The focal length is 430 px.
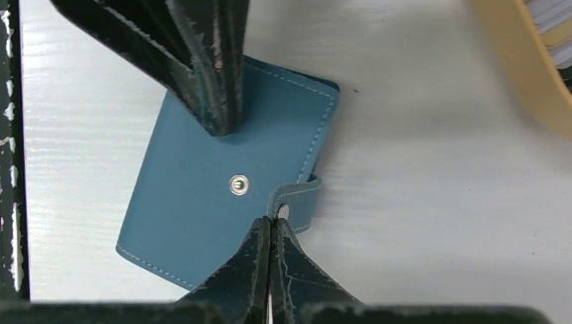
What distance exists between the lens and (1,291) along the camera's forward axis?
224 mm

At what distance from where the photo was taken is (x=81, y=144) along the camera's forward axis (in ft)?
0.71

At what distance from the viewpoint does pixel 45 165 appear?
219 millimetres

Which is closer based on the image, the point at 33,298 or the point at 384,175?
the point at 384,175

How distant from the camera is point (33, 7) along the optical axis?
21.9 centimetres

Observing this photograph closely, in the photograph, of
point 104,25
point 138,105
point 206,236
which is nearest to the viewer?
point 104,25

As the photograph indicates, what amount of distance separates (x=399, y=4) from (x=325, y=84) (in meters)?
0.05

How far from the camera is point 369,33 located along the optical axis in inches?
7.68

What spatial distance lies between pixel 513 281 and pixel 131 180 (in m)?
0.18

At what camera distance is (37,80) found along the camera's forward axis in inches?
8.63

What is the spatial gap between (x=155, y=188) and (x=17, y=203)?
0.298 feet

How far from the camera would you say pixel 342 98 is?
0.647ft

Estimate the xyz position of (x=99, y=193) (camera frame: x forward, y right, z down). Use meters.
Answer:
(0.215, -0.095, 0.016)

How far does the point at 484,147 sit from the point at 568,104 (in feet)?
0.15

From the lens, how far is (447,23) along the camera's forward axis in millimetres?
190

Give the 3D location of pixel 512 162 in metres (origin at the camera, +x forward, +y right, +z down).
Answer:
(0.187, 0.098, 0.000)

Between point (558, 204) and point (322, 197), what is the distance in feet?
0.33

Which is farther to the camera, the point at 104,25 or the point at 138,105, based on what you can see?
the point at 138,105

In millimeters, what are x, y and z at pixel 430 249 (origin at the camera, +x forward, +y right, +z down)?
(193, 65, 39)

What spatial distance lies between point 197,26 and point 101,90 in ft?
0.37

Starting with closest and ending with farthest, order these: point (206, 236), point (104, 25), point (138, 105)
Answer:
point (104, 25)
point (206, 236)
point (138, 105)

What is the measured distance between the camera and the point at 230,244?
0.18 metres

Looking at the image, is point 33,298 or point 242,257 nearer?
point 242,257
